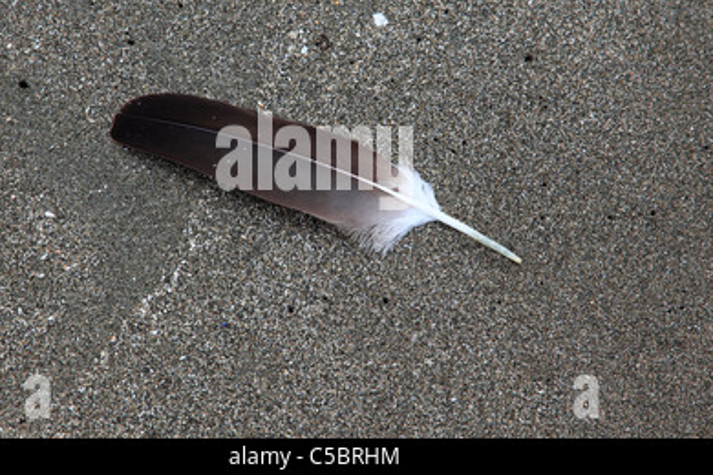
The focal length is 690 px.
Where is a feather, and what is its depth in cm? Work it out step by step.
Pixel: (287, 167)
Edge pixels: (123, 108), (518, 258)
Span in the image = √((518 - 123)² + (258 - 108)²) = 423 px
True span ≈ 13.8 cm
Distance = focal length × true span / span in the image = 690 × 13.8 / 423 = 22.5 cm
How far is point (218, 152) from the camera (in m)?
0.223
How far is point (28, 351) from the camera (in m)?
0.225
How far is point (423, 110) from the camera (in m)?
0.237
